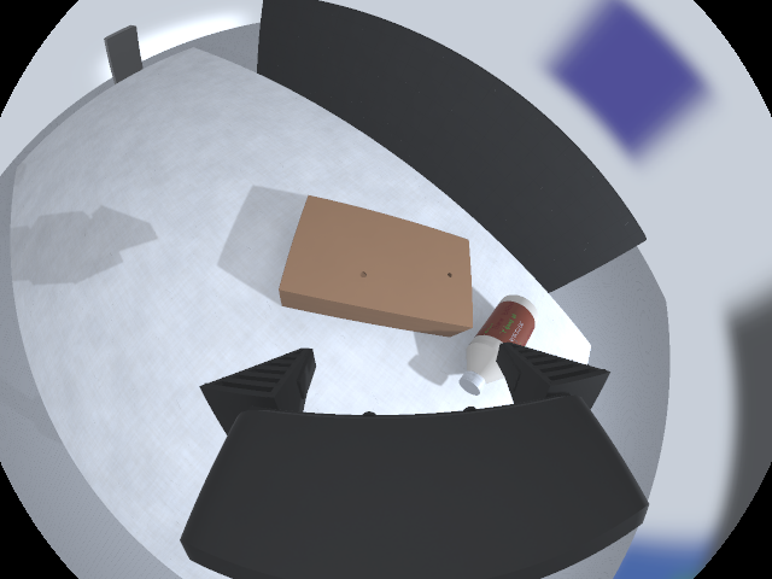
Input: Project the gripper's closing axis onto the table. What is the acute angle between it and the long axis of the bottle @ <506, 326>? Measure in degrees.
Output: Around 44 degrees
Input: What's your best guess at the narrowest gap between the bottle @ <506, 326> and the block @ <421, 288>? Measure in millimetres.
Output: Around 18 millimetres
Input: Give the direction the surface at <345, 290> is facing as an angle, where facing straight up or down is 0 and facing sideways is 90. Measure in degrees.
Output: Around 0 degrees
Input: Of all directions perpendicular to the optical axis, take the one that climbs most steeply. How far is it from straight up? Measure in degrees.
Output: Around 62 degrees
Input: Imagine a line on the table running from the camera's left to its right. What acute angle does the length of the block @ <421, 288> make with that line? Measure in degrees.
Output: Around 6 degrees
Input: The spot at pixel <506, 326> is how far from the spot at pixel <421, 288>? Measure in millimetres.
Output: Around 118 millimetres
